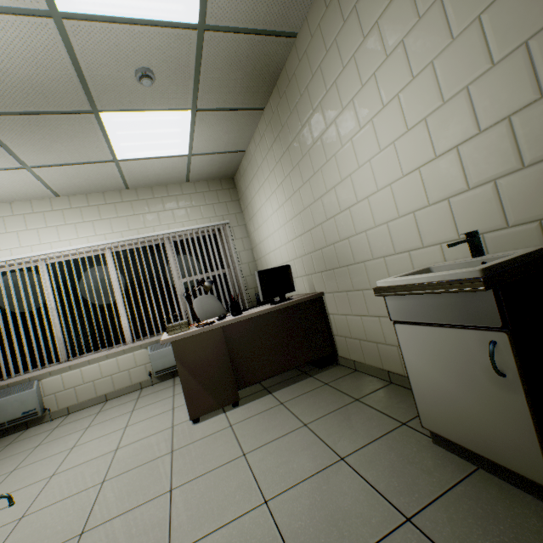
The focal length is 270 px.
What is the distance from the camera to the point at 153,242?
15.0 ft

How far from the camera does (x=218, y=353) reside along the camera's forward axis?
275 cm

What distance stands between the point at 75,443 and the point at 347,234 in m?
3.58

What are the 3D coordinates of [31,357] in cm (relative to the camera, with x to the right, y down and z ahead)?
(-363, 130, 413)

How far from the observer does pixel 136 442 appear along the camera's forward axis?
8.40ft

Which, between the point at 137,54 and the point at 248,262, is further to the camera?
the point at 248,262

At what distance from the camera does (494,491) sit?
119 cm

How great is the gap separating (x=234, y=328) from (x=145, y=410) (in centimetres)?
166

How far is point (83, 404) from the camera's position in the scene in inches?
162

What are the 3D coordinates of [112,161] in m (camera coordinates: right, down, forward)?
(-2.20, -1.52, 3.76)

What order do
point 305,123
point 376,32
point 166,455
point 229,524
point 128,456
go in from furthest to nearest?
point 305,123 > point 128,456 > point 166,455 > point 376,32 > point 229,524

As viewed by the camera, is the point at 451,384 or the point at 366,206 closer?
the point at 451,384

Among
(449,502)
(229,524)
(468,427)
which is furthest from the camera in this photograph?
(229,524)

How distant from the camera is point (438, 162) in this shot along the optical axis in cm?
160

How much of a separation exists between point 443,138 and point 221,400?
2776 millimetres

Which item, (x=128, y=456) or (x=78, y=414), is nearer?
(x=128, y=456)

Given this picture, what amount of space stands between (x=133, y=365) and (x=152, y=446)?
2.32 m

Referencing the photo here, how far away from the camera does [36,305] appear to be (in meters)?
4.22

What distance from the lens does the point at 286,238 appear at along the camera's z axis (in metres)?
3.76

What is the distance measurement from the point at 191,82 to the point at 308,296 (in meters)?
2.54

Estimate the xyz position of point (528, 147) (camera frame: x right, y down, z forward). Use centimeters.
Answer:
(116, -56, 122)

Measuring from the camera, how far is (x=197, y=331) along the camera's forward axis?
266 cm

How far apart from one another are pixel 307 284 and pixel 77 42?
308cm
